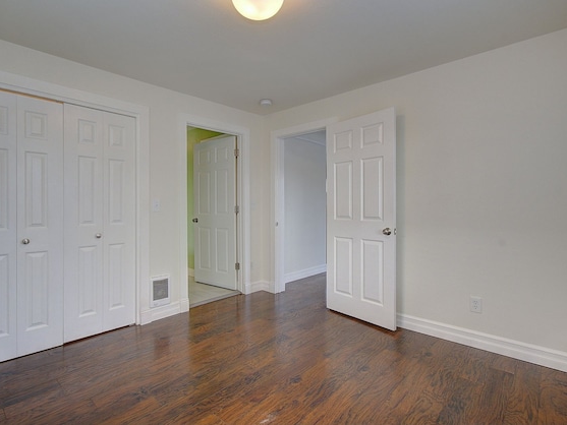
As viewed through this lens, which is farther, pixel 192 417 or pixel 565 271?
pixel 565 271

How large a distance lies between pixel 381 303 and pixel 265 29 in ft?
8.22

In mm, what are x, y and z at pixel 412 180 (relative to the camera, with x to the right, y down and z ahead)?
(1206, -301, 2917)

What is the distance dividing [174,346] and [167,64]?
7.88 feet

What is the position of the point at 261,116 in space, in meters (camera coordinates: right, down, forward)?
(-0.31, -1.31, 4.20)

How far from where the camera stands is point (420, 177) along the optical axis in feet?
9.41

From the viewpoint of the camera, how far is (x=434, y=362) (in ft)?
7.59

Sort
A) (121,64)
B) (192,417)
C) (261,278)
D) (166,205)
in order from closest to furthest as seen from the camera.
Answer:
(192,417) → (121,64) → (166,205) → (261,278)

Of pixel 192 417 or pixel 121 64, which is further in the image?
pixel 121 64

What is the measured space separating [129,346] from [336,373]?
1.70 metres

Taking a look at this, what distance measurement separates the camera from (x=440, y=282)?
9.07 feet

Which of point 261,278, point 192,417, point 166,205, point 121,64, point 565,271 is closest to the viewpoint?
point 192,417

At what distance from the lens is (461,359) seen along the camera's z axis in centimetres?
237

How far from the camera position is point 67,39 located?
2231 millimetres

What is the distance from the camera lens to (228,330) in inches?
112

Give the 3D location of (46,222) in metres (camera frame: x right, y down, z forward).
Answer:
(-1.93, 0.08, 2.45)

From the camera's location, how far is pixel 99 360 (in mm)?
2298

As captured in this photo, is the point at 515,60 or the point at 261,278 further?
the point at 261,278

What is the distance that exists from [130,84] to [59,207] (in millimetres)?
1324

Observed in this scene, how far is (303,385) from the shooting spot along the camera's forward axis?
2.00 metres

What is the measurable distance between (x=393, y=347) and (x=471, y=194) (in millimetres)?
1416

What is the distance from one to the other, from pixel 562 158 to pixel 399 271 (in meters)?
1.50

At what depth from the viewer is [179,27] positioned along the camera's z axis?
2.10m
